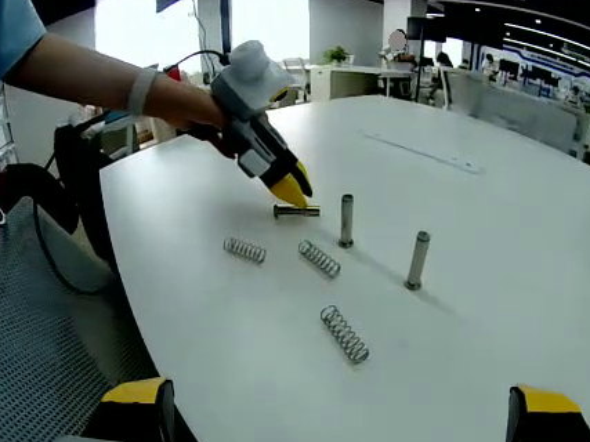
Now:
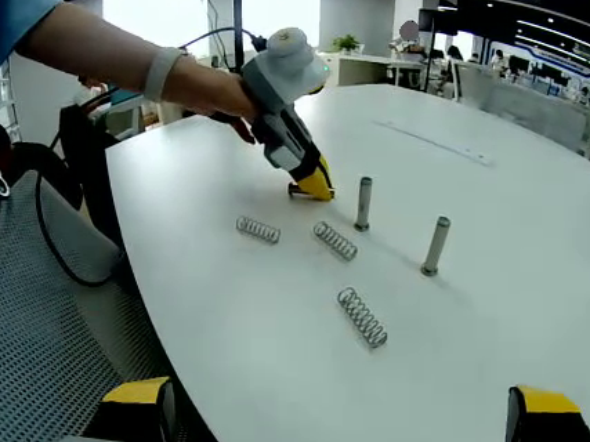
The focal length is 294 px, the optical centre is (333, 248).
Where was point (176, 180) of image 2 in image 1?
[167, 201]
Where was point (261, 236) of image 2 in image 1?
[248, 257]
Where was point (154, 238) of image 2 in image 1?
[146, 260]
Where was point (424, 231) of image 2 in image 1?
[408, 245]
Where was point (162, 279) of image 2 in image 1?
[154, 301]
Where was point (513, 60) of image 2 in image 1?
[503, 63]
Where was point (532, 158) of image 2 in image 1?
[522, 162]
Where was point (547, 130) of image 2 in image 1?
[538, 133]
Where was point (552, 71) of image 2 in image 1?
[542, 72]
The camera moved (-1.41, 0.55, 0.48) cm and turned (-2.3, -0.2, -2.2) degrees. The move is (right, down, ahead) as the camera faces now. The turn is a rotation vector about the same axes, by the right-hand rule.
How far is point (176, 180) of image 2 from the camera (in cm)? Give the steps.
Same point in image 1: (167, 201)
Lens distortion: too large to triangulate
Estimated depth ~ 40.2 cm
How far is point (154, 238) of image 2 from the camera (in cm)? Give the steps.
Same point in image 1: (146, 260)
Lens distortion: too large to triangulate
Estimated depth ~ 29.2 cm
